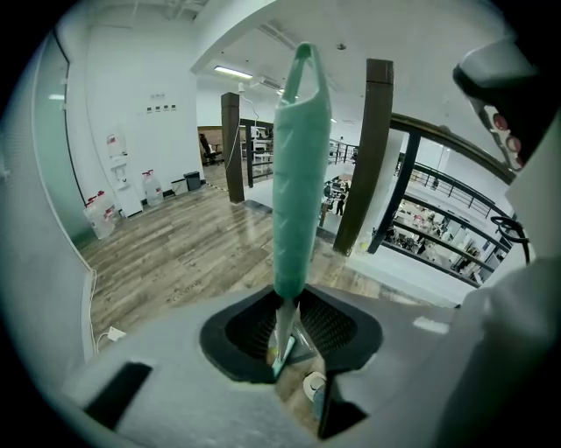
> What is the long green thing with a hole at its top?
It is the plastic handle of a tool.
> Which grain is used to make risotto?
Rice
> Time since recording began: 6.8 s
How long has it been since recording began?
6.8 s
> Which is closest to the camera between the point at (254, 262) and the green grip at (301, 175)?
green grip at (301, 175)
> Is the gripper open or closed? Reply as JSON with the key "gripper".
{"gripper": "closed"}
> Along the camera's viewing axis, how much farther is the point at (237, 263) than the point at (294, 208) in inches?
32.2
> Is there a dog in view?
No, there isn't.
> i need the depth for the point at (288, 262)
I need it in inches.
3.1
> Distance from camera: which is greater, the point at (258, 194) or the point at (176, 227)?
point at (258, 194)
